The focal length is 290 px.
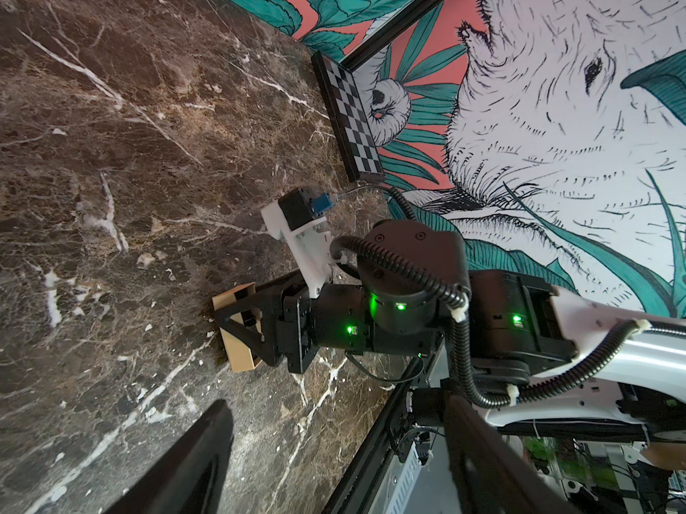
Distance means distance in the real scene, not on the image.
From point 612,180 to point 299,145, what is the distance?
630mm

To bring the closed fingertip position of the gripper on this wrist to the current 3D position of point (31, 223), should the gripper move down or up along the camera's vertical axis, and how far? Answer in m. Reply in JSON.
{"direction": "up", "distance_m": 0.072}

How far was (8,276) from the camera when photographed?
19.8cm

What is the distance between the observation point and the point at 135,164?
28.4 cm

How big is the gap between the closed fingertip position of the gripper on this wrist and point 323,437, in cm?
34.6

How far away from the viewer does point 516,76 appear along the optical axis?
2.052 ft

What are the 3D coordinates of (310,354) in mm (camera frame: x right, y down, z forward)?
(-30, 82, 261)

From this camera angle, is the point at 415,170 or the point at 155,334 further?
the point at 415,170

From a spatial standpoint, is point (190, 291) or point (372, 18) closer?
point (190, 291)

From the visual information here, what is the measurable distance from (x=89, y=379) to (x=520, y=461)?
28.3 centimetres

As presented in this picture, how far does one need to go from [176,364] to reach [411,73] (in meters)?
0.784

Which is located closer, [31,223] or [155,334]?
[31,223]

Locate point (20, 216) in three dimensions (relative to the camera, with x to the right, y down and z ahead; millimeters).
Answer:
(-242, -28, 209)

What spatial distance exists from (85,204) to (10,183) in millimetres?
45

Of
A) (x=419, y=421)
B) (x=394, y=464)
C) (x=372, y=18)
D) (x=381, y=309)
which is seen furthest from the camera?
(x=372, y=18)

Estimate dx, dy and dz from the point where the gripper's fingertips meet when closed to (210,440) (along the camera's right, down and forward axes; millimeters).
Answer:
(-34, -1, -17)

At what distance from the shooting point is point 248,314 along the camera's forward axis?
28.8 centimetres

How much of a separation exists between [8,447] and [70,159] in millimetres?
204

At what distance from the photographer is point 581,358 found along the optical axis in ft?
0.699

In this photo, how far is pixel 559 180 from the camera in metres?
0.635

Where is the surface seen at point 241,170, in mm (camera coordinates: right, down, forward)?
(-142, -113, 394)

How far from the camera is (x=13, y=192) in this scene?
0.684ft

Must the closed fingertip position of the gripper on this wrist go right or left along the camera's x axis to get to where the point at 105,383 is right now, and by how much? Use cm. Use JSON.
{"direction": "left", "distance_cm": 18.6}

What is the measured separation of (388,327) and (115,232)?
253mm

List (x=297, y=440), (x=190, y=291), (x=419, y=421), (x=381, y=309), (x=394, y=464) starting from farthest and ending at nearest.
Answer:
(x=419, y=421), (x=394, y=464), (x=297, y=440), (x=190, y=291), (x=381, y=309)

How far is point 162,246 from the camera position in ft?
0.939

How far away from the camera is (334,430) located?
412 mm
